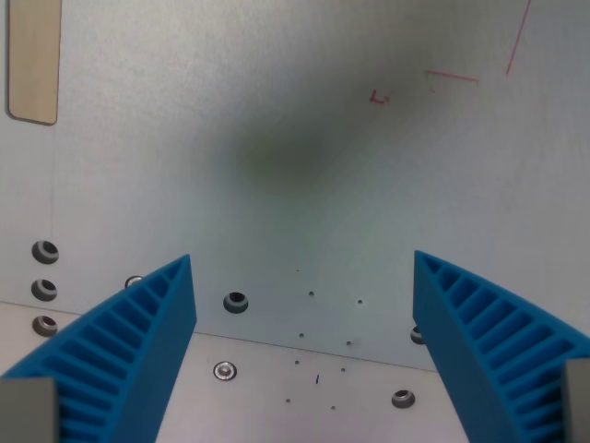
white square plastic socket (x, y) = White square plastic socket not found
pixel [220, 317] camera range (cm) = 42
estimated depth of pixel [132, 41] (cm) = 33
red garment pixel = Can't see any red garment
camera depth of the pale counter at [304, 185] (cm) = 38
